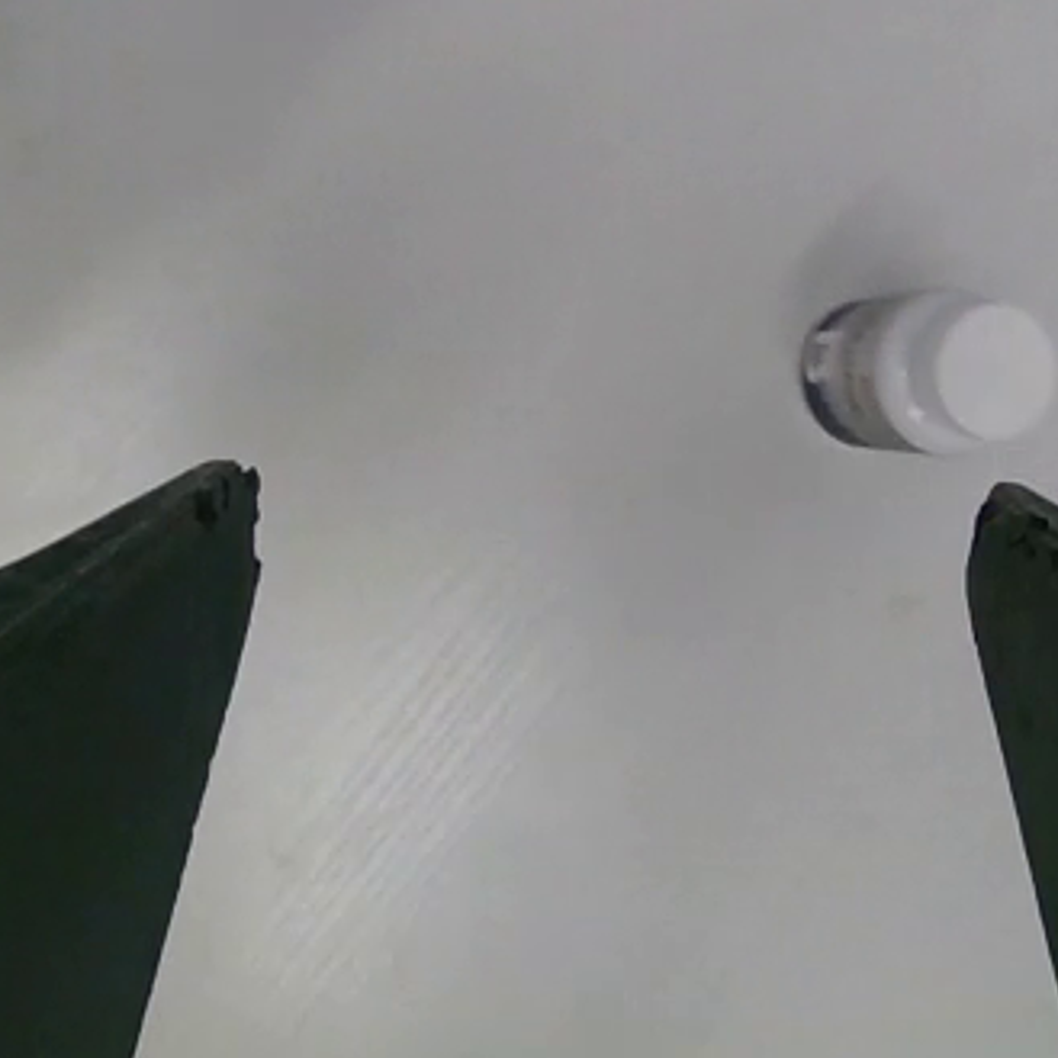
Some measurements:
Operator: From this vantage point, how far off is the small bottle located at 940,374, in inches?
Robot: It's roughly 13.6 inches from the lens.
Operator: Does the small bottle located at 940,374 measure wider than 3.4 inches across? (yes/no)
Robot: No.
